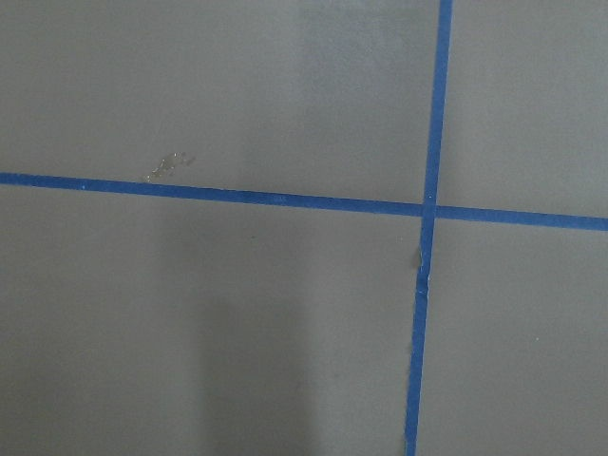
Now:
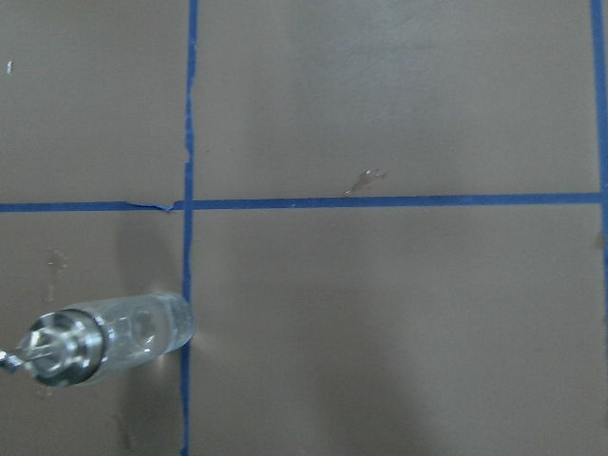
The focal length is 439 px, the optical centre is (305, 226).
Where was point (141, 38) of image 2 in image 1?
out of view
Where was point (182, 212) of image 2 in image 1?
out of view
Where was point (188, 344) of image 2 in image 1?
out of view
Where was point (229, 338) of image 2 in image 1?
out of view
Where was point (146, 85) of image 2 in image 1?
out of view
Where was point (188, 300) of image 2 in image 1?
out of view
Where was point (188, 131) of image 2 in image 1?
out of view
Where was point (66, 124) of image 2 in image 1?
out of view
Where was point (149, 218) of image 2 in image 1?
out of view
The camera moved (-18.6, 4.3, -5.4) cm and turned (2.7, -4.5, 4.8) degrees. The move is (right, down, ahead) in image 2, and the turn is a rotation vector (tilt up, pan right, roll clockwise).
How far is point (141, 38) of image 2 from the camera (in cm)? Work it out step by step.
Same point in image 1: out of view, so can't triangulate
Depth ~ 47.9 cm
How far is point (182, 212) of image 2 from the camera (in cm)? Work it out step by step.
Same point in image 1: out of view, so can't triangulate
Depth ~ 45.7 cm
